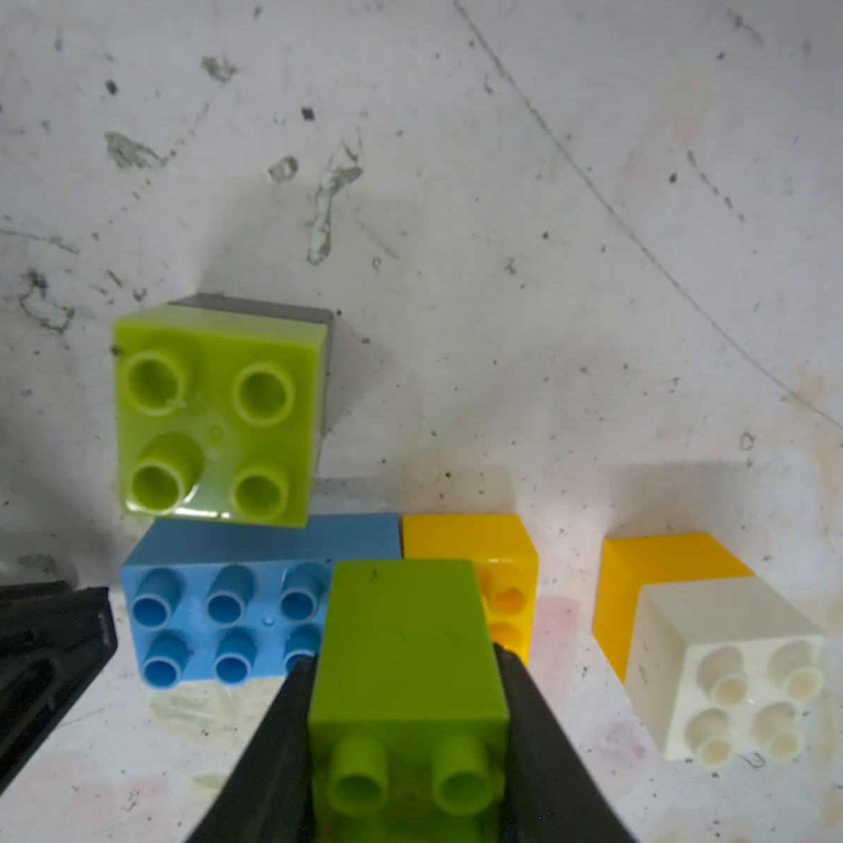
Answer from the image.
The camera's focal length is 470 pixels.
<question>Coming at the blue brick at 244,539 from the same side as the lime green brick at 407,708: is that the right or left in the camera image?</question>
<answer>right</answer>
<question>For an observer way out past the lime green brick at 407,708 and the yellow brick at 461,543, facing the camera, which would be the foreground object, the lime green brick at 407,708 or the yellow brick at 461,543?</question>
<answer>the yellow brick</answer>
<question>Seen from the camera, does reaching the white brick at 732,657 from its left put the hand between the blue brick at 244,539 and the white brick at 732,657?</question>
<answer>yes</answer>
<question>An arrow drawn on the photo from the lime green brick at 407,708 to the white brick at 732,657 points which way horizontally, right or left?</question>
<answer>right</answer>
